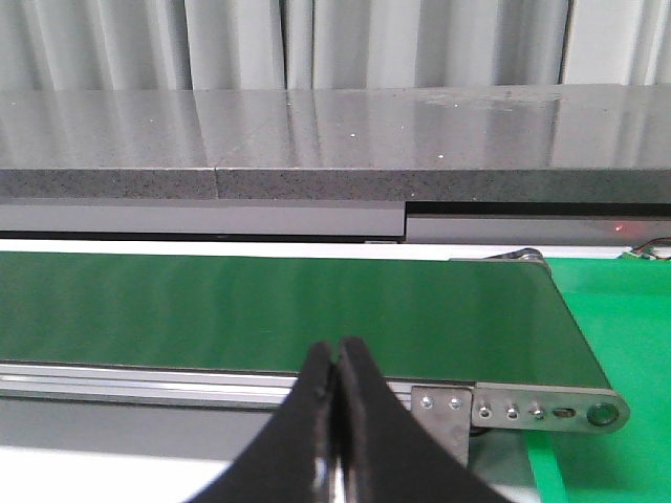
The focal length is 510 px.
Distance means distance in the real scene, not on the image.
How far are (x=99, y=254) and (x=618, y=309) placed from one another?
471 millimetres

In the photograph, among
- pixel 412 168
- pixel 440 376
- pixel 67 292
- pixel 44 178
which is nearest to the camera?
pixel 440 376

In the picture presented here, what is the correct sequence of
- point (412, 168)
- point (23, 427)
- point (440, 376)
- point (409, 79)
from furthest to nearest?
point (409, 79), point (412, 168), point (23, 427), point (440, 376)

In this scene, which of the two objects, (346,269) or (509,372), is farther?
(346,269)

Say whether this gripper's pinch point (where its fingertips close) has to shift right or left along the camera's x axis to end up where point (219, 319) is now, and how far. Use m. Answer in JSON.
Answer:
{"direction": "left", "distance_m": 0.082}

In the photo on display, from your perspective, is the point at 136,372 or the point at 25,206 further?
the point at 25,206

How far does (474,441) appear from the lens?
34.6cm

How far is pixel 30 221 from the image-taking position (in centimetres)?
67.1

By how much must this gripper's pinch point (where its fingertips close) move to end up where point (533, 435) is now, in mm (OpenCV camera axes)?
(115, 83, 189)

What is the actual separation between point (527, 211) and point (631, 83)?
729 millimetres

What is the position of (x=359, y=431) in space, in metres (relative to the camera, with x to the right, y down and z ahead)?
(0.004, 0.029, 0.078)

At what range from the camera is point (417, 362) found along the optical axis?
310mm

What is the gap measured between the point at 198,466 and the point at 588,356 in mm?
252

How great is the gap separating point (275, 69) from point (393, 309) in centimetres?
97.5

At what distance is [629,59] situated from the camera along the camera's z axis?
110.4 centimetres

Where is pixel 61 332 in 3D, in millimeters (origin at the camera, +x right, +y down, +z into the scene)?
(-182, 63, 350)

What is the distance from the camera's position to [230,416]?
0.373 meters

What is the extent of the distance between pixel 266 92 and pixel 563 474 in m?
0.983

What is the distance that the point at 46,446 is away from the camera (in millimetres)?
353

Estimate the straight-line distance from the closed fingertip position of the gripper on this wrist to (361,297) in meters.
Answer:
0.266

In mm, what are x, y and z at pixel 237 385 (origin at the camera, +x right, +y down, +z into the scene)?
(-57, 88, 311)

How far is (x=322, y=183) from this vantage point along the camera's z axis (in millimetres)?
600

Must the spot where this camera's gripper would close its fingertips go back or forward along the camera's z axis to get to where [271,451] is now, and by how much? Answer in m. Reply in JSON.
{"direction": "back", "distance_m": 0.044}

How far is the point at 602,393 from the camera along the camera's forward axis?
0.280 metres

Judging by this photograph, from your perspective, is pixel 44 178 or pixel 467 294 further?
pixel 44 178

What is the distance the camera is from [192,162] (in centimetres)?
62.9

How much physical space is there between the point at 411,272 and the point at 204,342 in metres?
0.169
